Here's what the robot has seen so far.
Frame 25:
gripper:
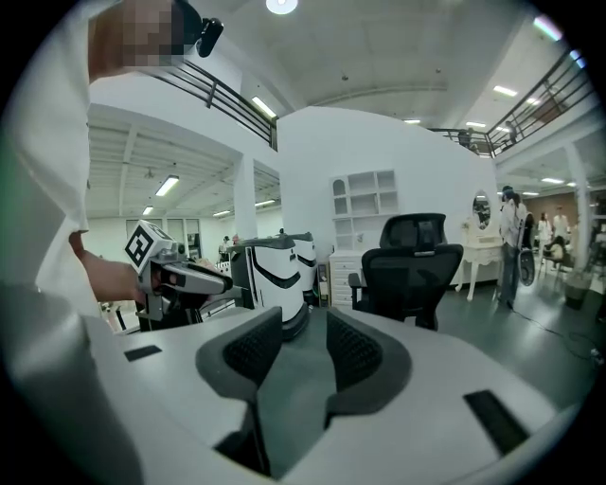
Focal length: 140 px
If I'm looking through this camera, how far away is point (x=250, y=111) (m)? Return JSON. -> {"value_m": 2.14}
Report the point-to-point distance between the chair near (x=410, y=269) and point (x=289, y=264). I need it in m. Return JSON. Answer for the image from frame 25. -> {"value_m": 1.07}
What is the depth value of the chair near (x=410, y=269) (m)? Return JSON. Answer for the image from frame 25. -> {"value_m": 0.56}
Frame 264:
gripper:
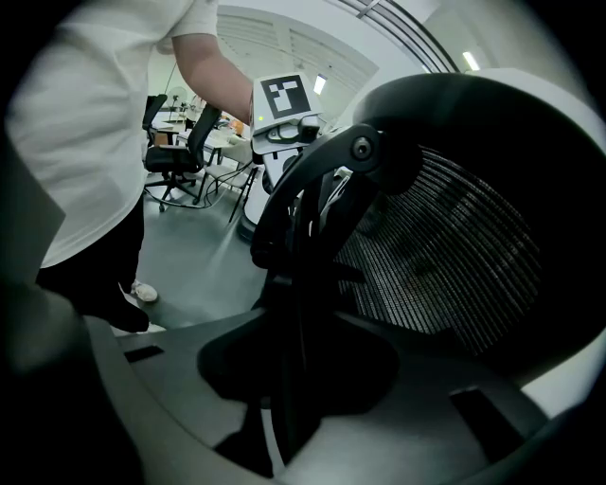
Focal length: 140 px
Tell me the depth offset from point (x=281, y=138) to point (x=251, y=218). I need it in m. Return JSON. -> {"value_m": 1.13}
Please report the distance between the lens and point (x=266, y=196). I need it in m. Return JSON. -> {"value_m": 1.15}
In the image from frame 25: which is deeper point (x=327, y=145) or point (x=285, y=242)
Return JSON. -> {"value": "point (x=327, y=145)"}
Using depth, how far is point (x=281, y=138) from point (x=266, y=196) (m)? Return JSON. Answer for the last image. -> {"value_m": 1.04}
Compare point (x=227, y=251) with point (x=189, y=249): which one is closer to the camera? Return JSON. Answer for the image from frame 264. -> {"value": "point (x=189, y=249)"}
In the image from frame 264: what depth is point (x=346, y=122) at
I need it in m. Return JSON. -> {"value_m": 1.37}
